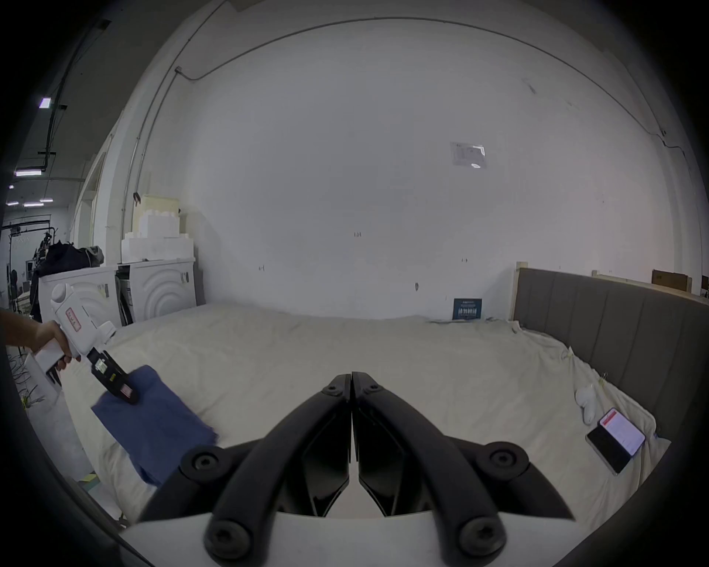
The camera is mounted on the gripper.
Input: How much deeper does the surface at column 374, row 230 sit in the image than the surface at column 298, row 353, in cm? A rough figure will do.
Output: Approximately 45cm.
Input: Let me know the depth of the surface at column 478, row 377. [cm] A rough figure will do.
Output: Approximately 49cm.
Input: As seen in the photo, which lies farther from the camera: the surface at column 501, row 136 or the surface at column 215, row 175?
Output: The surface at column 215, row 175.
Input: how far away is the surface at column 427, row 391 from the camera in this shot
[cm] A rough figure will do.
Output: Approximately 47cm.
